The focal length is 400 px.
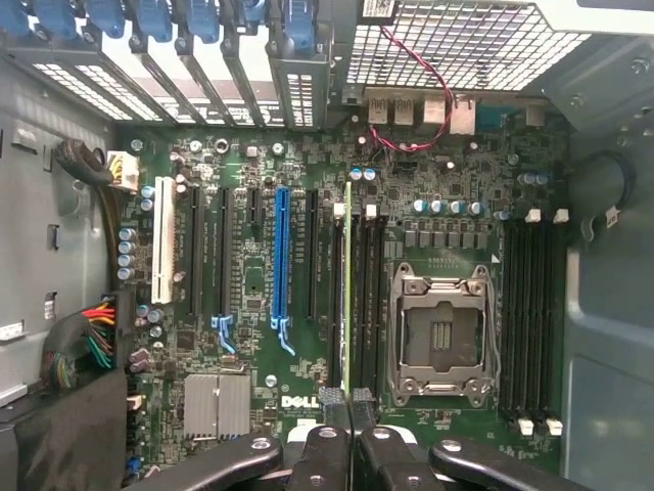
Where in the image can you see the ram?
(347, 277)

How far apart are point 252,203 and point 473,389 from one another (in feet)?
0.671

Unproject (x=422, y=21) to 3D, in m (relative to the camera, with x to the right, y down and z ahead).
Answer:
(0.043, -0.101, 0.177)

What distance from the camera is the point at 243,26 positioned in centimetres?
17.4

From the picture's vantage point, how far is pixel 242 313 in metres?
0.286

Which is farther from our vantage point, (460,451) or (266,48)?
(266,48)

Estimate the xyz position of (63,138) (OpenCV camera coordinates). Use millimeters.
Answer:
(-152, -64, 230)

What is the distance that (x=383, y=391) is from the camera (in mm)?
287

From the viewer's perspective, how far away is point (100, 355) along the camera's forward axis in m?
0.251

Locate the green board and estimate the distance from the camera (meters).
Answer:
[255,154], 0.285 meters

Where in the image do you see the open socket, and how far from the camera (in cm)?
(442, 331), 28.8 cm

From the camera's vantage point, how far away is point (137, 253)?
0.929ft

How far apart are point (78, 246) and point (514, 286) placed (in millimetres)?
296

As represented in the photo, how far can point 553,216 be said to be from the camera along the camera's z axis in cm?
27.8

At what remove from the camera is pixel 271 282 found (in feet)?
0.941

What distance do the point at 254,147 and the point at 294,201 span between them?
1.85 inches

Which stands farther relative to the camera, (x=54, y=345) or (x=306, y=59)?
(x=54, y=345)

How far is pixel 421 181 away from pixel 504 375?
0.152m

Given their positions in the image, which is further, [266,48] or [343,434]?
[266,48]

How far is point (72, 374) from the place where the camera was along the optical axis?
0.218 m
